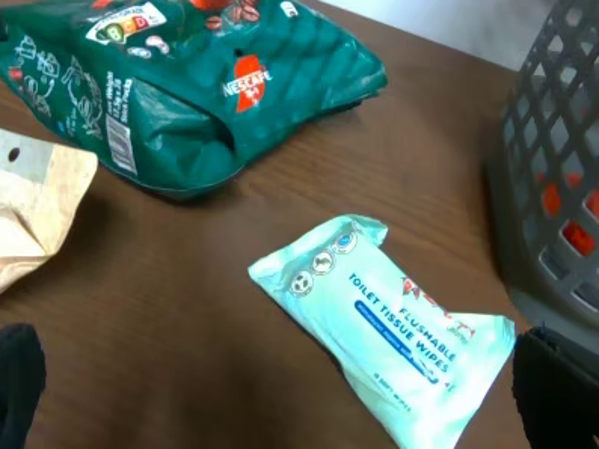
### If a pan meant to centre the green Nescafe bag located at 174,71 went the wrong way, which edge of the view would the green Nescafe bag located at 174,71 drift toward, right or left?
[A] left [B] right
[A]

### Suppose a sheet of paper hides the photo's right half. Would most of the light blue wipes packet located at 421,356 be hidden?
[A] no [B] yes
[B]

